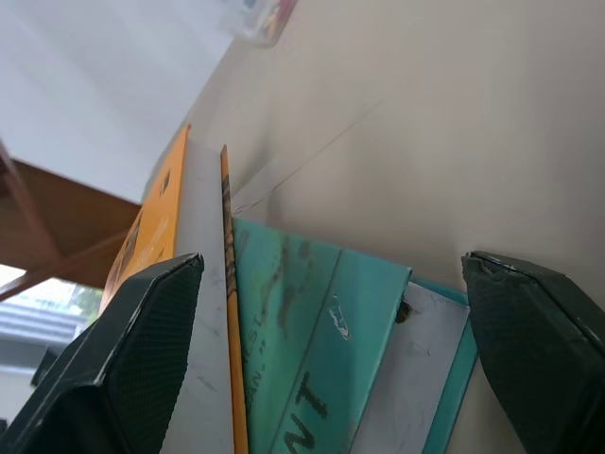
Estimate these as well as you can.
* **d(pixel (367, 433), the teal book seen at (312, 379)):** 1.8 centimeters.
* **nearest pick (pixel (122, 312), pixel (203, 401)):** Pixel (122, 312).
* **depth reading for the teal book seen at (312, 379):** 9.6 centimeters.
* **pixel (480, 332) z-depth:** 8.4 centimeters.
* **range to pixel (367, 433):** 8.7 centimeters.
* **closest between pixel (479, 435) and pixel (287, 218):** Pixel (479, 435).
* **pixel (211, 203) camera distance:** 19.4 centimeters.
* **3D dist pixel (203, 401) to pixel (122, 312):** 5.1 centimeters.
